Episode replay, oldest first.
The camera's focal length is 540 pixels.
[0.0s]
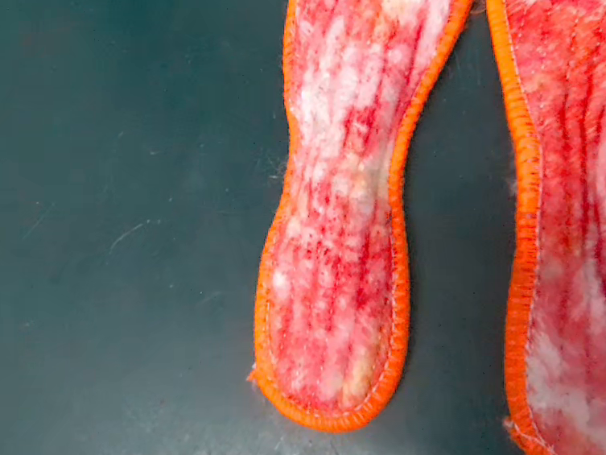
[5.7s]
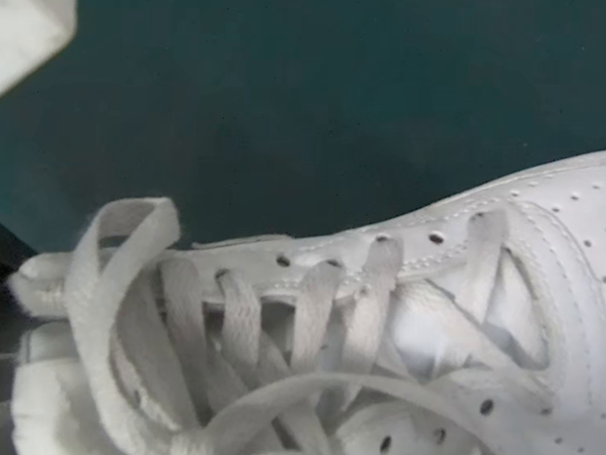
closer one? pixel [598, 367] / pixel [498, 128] Pixel [598, 367].
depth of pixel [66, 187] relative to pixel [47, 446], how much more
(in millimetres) ~167 mm.
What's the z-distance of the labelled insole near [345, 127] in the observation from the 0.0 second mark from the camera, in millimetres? ~201 mm.
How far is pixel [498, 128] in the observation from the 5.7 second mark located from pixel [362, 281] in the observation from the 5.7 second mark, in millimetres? ~136 mm.
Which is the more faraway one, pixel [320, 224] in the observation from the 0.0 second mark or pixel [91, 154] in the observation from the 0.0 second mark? Pixel [91, 154] in the observation from the 0.0 second mark.
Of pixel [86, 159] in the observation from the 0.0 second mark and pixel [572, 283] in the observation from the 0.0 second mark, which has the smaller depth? Pixel [572, 283] in the observation from the 0.0 second mark.
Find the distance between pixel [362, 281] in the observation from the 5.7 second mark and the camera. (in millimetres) ~131 mm.
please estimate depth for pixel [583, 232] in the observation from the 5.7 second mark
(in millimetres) ~150 mm.
